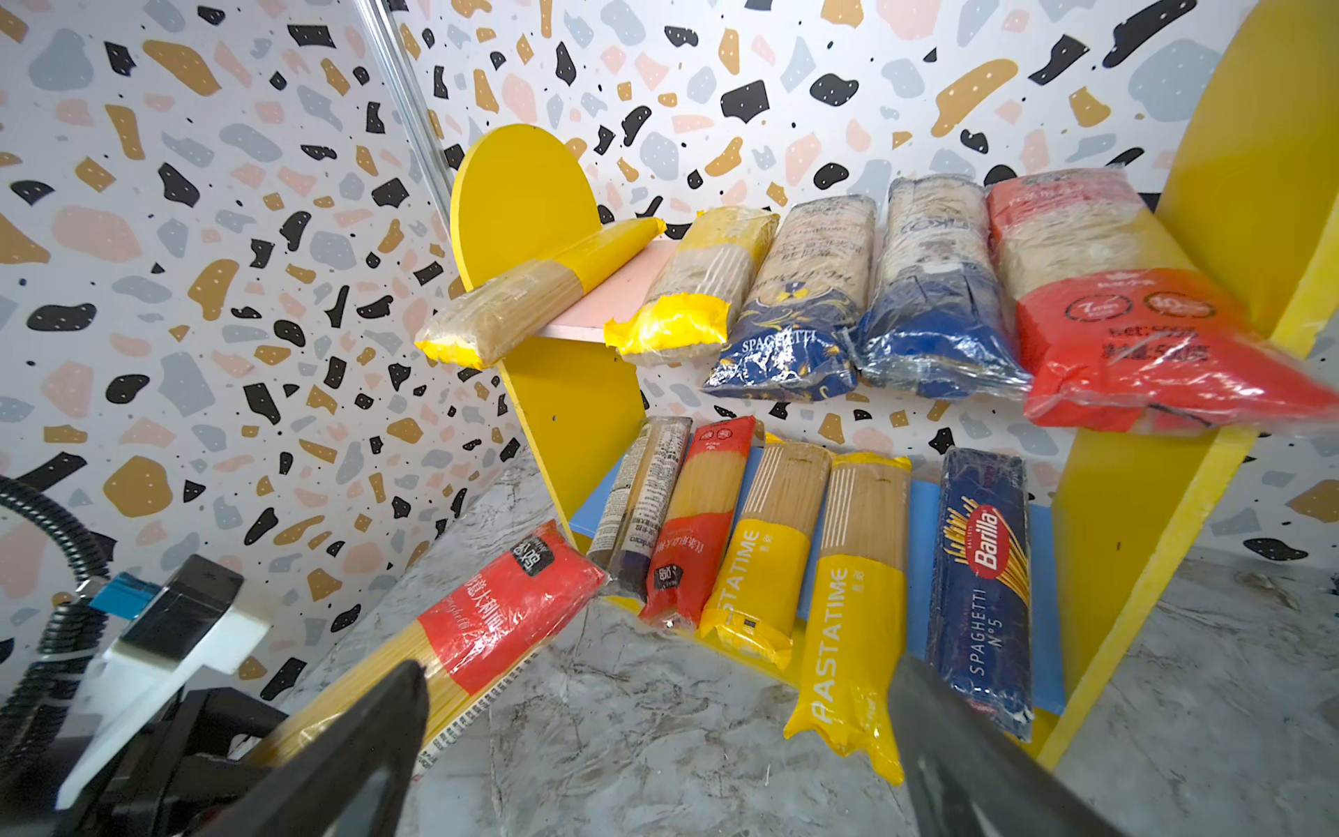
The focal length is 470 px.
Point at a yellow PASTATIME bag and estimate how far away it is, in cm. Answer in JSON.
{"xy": [755, 594], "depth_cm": 42.5}
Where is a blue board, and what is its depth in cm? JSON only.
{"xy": [923, 515], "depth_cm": 49.2}
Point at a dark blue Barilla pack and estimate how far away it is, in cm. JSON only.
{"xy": [978, 652], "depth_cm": 34.2}
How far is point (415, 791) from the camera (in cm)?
51.7
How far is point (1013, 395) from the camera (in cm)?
19.9
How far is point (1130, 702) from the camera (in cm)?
45.6
